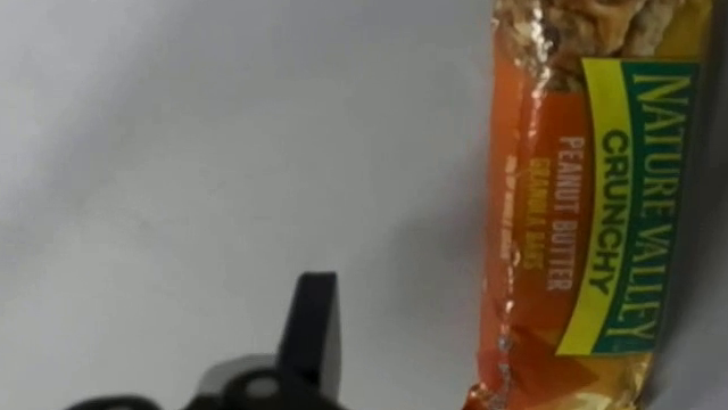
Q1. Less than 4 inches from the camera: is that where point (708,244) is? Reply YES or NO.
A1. NO

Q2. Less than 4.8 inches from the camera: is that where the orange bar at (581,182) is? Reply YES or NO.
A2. NO

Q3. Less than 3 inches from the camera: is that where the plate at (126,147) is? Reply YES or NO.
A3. NO

